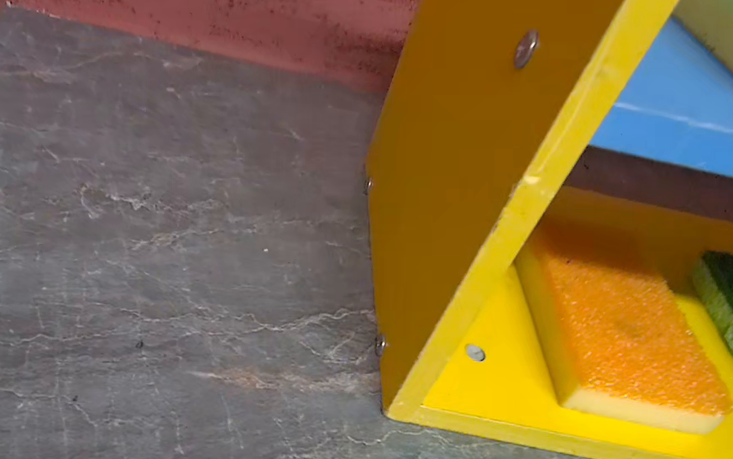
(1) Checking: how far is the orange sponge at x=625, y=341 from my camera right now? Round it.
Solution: Around 29 cm.
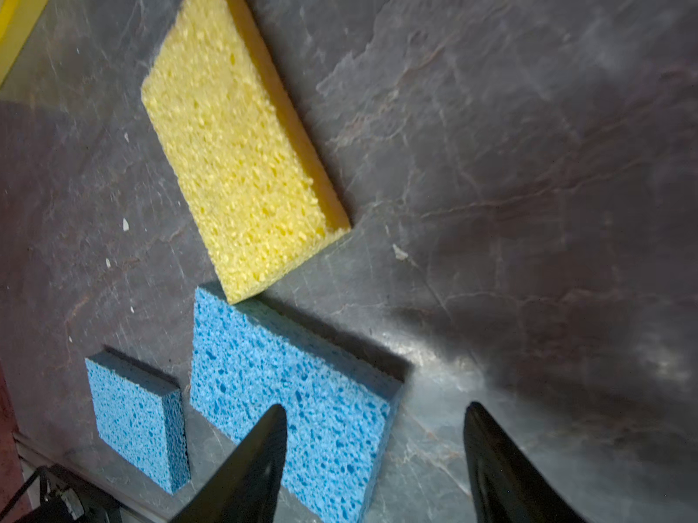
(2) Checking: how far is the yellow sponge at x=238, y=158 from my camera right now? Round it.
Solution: Around 13 cm.
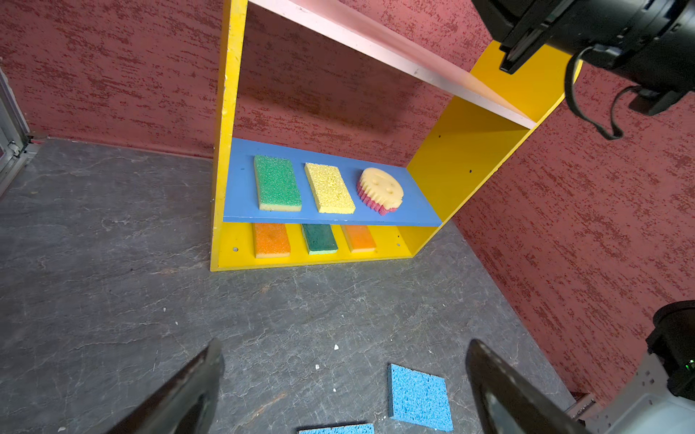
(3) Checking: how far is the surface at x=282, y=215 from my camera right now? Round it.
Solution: Around 41 cm.
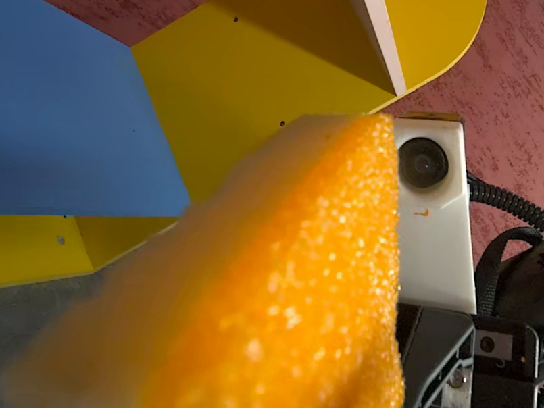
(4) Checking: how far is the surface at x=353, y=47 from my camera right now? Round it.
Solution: Around 47 cm.
